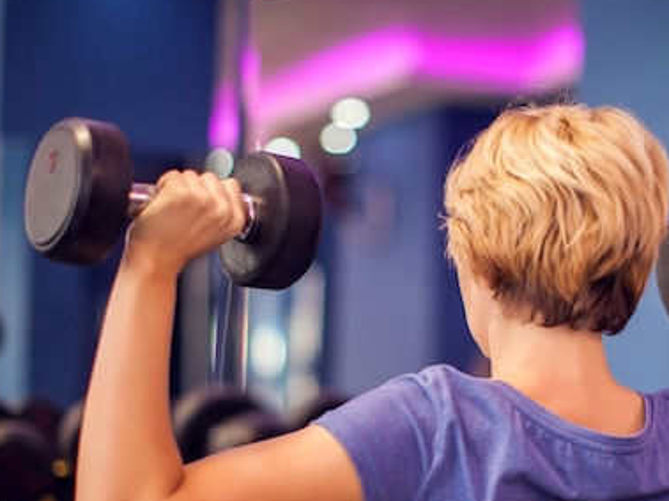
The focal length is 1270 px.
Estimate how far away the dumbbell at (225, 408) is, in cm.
284.8
